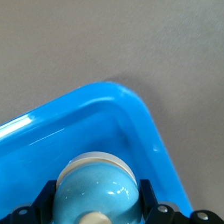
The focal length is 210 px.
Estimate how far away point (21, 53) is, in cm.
18.3
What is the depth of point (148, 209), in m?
0.119
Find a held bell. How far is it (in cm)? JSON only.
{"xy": [97, 189], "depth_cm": 11.7}
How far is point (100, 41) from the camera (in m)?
0.181
